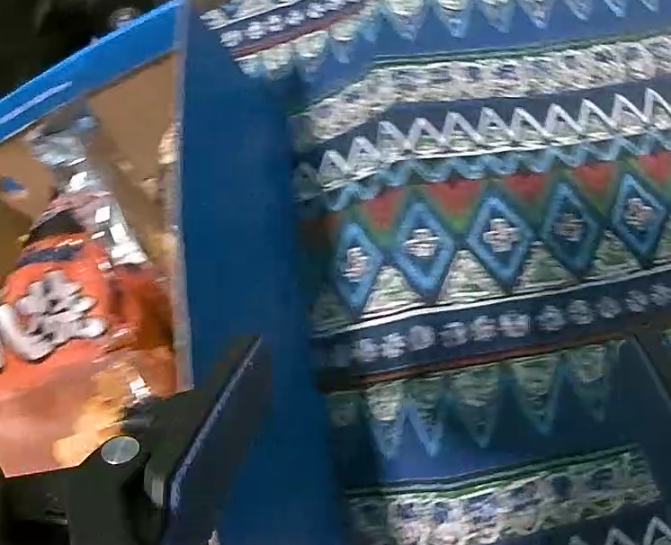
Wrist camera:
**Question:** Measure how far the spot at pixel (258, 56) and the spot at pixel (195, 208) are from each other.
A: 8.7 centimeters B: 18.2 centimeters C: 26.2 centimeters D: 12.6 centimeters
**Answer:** B

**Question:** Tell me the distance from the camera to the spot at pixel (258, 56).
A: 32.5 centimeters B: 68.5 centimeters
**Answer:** A

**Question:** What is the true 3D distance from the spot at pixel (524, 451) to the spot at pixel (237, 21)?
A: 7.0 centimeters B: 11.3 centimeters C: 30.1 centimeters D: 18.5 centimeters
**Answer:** C

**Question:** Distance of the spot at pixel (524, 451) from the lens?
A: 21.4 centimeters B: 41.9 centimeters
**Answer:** A

